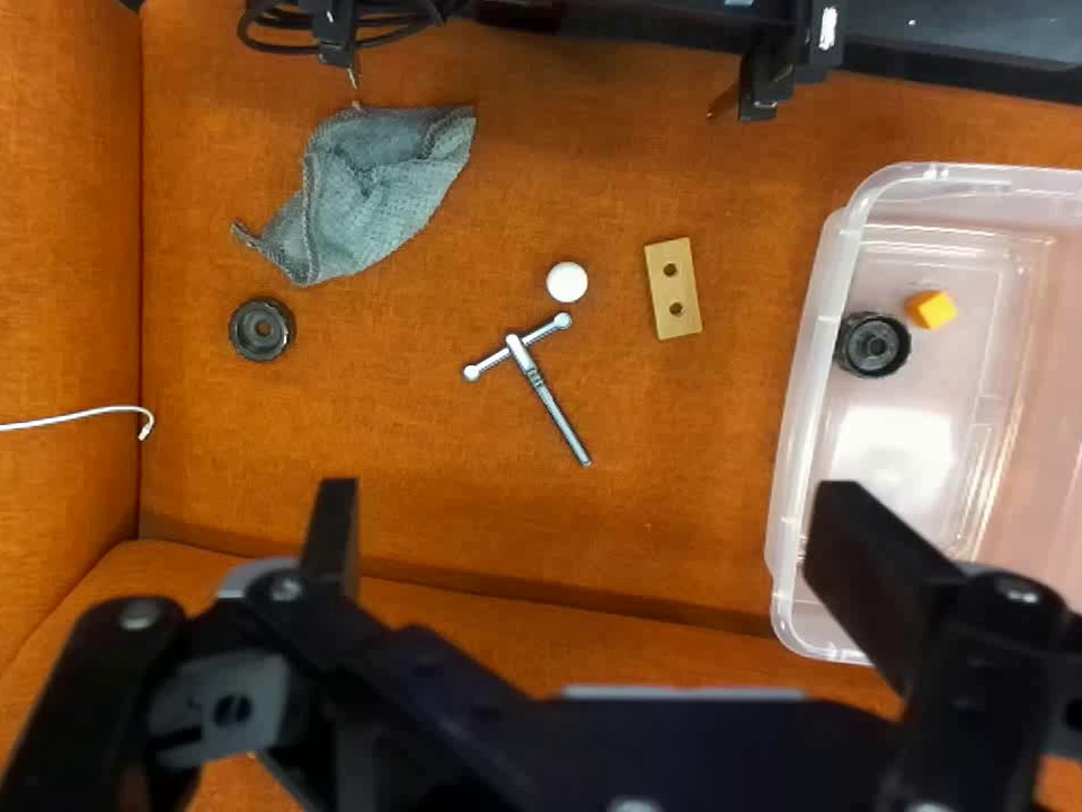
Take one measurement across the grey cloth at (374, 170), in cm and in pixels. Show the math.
Actual size: about 20.1 cm
Edges: (286, 274), (429, 108)
Apparent size = sqrt((429 - 286)^2 + (274 - 108)^2) = 219 px
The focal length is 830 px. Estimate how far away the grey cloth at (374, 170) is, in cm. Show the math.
Depth = focal length * actual size / apparent size = 830 * 20.1 / 219 = 76.2 cm
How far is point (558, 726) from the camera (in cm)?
8.2
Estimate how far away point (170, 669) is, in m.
0.103
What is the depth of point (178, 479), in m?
0.846
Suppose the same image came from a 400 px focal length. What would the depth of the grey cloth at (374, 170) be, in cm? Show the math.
Depth = focal length * actual size / apparent size = 400 * 20.1 / 219 = 36.7 cm
